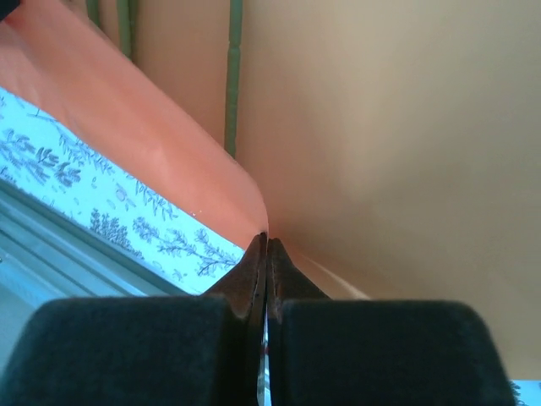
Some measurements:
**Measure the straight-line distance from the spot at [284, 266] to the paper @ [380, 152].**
About 57 millimetres.

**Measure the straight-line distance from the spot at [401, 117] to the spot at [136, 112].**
About 128 millimetres.

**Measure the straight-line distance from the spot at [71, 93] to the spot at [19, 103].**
About 76 millimetres.

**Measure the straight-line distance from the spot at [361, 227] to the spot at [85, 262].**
About 237 millimetres.

